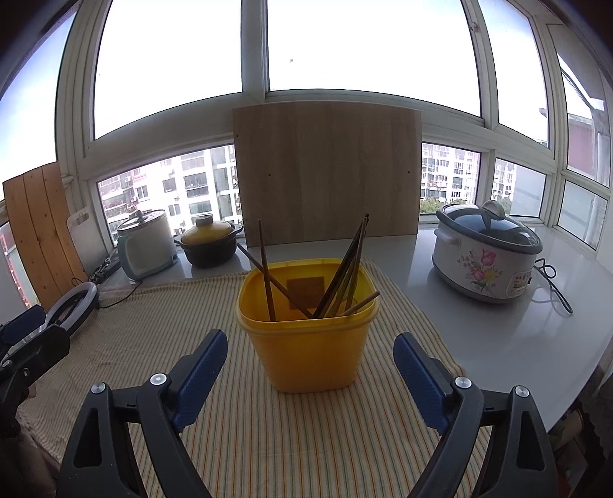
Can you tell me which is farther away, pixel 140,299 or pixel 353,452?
Of pixel 140,299 and pixel 353,452, the more distant from the viewpoint is pixel 140,299.

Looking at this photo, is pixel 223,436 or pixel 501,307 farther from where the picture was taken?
Between pixel 223,436 and pixel 501,307, the greater distance from the camera belongs to pixel 501,307.

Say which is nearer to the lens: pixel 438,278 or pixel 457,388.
Of pixel 438,278 and pixel 457,388, the camera is closer to pixel 457,388.

